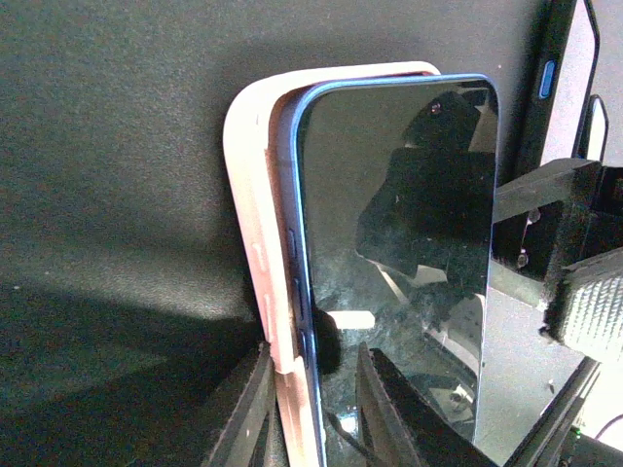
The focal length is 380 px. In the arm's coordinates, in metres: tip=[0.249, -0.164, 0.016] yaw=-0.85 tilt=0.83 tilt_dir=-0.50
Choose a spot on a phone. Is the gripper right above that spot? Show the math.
Phone: pixel (387, 158)
Where the gripper would land: (296, 359)
Offset right in the picture ≈ 0.026 m
Offset up in the picture ≈ 0.051 m
Picture right, in the arm's axes = (cos(yaw), sin(yaw)) = (cos(-0.85), sin(-0.85)) = (0.660, -0.751)
Picture up, in the arm's axes = (-sin(yaw), cos(yaw)) = (0.751, 0.660)
Move = offset right * picture right + offset up * picture up = 0.026 * (0.660, -0.751) + 0.051 * (0.751, 0.660) = (0.055, 0.014) m
Goal = tip + move = (0.249, -0.164) + (0.055, 0.014) = (0.304, -0.150) m
Length of the move = sqrt(0.055^2 + 0.014^2) = 0.057 m
Lined up (within 0.02 m)? 0.057 >= 0.02, so no
